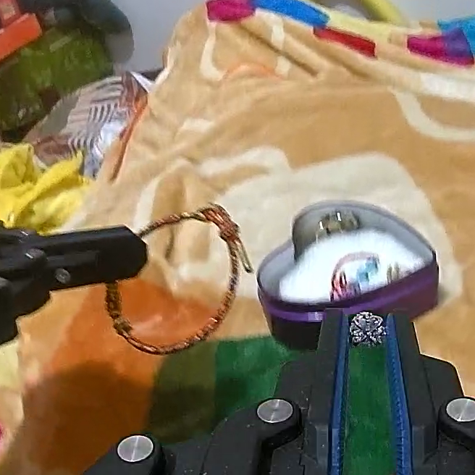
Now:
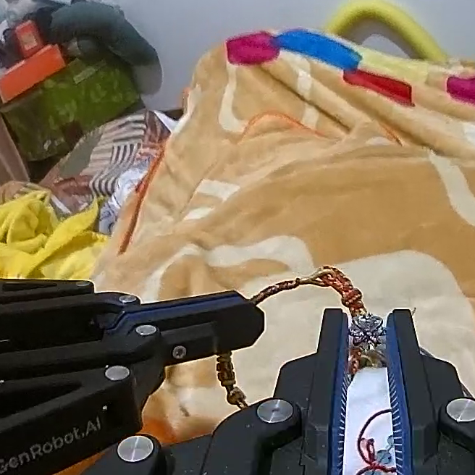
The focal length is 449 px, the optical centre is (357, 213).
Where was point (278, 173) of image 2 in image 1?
[258, 102]
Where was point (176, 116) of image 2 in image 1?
[152, 75]
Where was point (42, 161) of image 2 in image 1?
[16, 130]
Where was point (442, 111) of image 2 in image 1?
[402, 64]
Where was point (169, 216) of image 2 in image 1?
[153, 153]
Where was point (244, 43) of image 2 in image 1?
[222, 2]
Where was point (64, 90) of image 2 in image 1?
[40, 58]
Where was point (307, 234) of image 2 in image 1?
[284, 144]
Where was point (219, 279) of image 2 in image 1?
[209, 184]
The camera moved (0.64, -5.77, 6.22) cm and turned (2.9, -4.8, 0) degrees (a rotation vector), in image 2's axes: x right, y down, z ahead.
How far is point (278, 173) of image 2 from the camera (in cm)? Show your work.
Match in image 1: (258, 102)
Lens distortion: too large to triangulate
Depth by eye ≈ 40.5 cm
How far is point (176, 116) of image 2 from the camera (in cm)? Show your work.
Match in image 1: (152, 75)
Lens distortion: too large to triangulate
Depth by eye ≈ 100.2 cm
